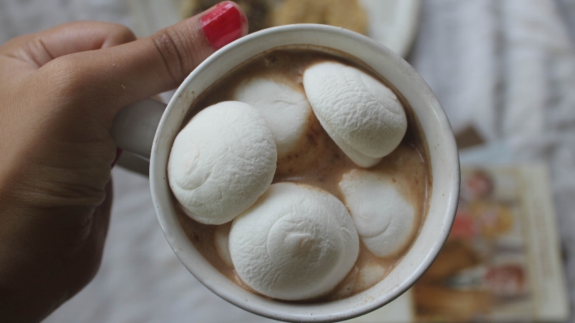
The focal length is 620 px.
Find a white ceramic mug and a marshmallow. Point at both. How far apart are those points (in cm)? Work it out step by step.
White ceramic mug: pixel (231, 57), depth ≈ 19.5 cm
Marshmallow: pixel (294, 242), depth ≈ 17.7 cm
Offset across the image ≈ 5.9 cm
Depth offset = 19.5 - 17.7 = 1.8 cm
Total distance = √(offset across the image² + depth offset²) = √(5.9² + 1.8²) = 6.2 cm
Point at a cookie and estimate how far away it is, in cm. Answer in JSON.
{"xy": [322, 7], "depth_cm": 37.3}
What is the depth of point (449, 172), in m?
0.19
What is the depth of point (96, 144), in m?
0.21
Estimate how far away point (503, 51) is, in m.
0.38
